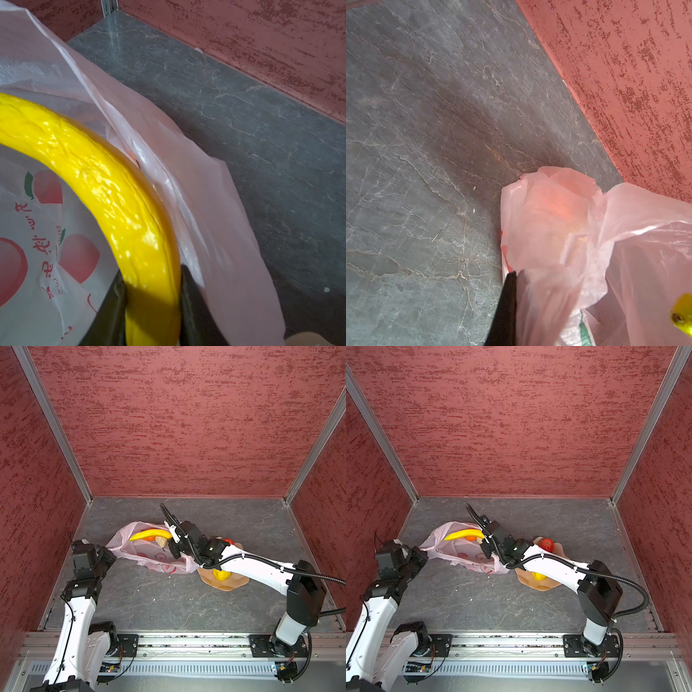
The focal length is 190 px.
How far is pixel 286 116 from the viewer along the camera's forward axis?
1.328 ft

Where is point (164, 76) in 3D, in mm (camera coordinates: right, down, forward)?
(-20, -196, 421)

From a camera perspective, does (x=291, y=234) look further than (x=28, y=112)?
Yes

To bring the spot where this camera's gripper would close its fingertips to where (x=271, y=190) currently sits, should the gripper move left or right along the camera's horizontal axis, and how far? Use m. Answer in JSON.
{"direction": "right", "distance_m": 0.167}

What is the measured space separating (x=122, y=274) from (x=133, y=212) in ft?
0.076

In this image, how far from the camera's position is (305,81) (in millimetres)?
419

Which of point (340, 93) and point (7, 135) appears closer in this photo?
point (7, 135)

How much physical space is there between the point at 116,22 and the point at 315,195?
569mm

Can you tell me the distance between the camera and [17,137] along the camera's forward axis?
7.6cm

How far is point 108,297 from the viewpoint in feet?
0.250

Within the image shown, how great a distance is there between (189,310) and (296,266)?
0.921 ft

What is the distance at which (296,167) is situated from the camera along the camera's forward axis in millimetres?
358

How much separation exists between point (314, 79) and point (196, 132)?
0.825ft

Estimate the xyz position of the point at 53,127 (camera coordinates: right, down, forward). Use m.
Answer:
(-0.051, -0.019, 0.077)

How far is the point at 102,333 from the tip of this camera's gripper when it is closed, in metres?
0.034

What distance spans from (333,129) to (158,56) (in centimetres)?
38.1

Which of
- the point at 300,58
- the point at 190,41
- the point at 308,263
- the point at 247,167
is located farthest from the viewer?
the point at 190,41

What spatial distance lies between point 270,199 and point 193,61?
12.67 inches

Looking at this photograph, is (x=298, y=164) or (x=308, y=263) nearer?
(x=308, y=263)

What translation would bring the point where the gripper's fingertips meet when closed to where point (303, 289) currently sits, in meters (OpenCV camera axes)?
(0.180, 0.093, 0.185)

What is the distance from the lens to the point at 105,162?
0.244ft

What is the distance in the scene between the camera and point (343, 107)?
41.7 centimetres

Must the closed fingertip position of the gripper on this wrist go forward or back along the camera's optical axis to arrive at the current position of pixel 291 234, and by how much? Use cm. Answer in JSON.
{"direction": "forward", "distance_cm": 21.4}

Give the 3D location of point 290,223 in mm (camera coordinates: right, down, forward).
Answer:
(170, 70, 315)

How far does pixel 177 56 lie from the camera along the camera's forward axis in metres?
0.452

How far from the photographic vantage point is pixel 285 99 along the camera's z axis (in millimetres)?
423

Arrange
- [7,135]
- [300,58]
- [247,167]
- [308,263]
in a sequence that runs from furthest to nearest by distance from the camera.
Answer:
[300,58] > [247,167] > [308,263] > [7,135]
